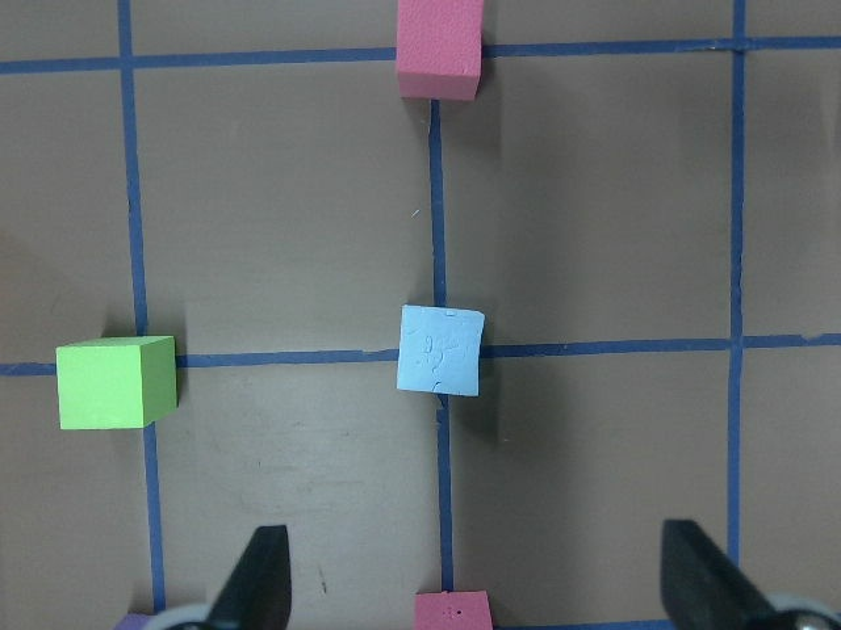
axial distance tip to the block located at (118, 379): 29.0 centimetres
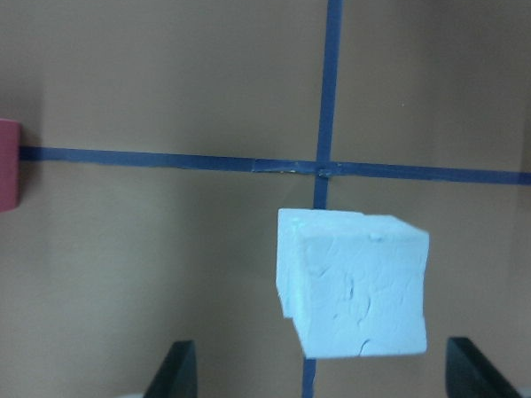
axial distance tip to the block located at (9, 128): 13.9 centimetres
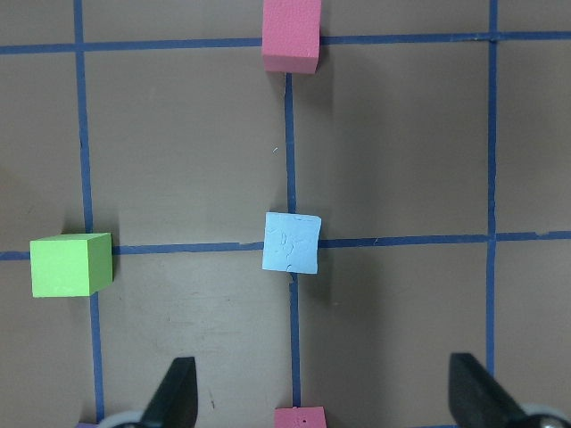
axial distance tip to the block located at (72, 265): 28.8 centimetres
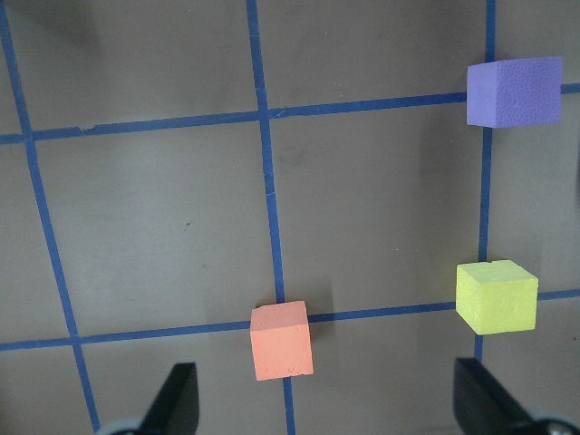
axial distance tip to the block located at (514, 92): 23.5 centimetres
